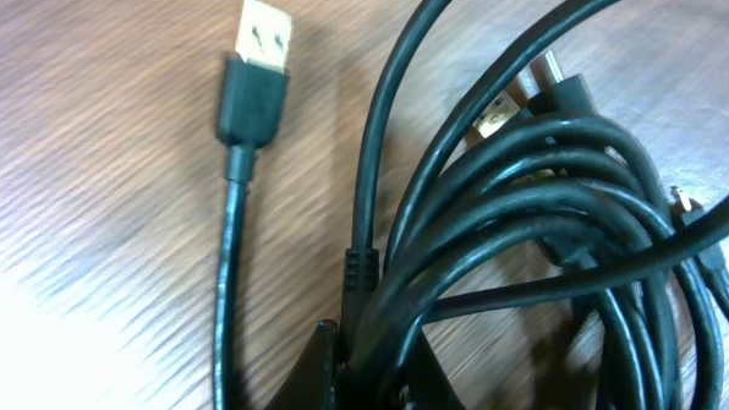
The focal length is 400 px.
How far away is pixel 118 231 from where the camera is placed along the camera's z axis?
103 millimetres

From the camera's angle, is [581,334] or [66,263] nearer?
[66,263]

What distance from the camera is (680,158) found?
0.451 ft

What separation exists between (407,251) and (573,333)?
7.6 centimetres

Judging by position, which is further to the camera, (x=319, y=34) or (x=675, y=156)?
(x=675, y=156)

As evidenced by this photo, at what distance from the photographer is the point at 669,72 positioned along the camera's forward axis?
139 millimetres

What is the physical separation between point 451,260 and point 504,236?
0.042 feet

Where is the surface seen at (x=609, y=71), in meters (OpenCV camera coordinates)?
(0.085, -0.046, 0.134)

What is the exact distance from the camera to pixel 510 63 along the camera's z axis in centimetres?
9.4

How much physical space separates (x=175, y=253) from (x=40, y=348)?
0.038 m

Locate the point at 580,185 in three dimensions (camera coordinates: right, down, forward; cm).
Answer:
(4.8, -0.4, 8.7)

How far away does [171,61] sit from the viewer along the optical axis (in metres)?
0.108

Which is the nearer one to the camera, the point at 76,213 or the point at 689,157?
the point at 76,213

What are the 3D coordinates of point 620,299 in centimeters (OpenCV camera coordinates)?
(6.7, 2.5, 10.2)

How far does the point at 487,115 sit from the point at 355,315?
0.067 meters

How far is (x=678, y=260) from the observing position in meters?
0.079

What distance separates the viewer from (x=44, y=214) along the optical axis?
3.93 inches

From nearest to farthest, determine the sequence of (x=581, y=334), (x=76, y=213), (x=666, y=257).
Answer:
(x=666, y=257)
(x=76, y=213)
(x=581, y=334)

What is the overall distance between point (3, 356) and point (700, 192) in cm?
21.5

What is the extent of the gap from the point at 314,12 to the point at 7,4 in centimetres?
7.8

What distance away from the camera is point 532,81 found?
0.123m

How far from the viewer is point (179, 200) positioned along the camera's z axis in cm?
10.6

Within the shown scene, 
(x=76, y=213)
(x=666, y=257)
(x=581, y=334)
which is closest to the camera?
(x=666, y=257)
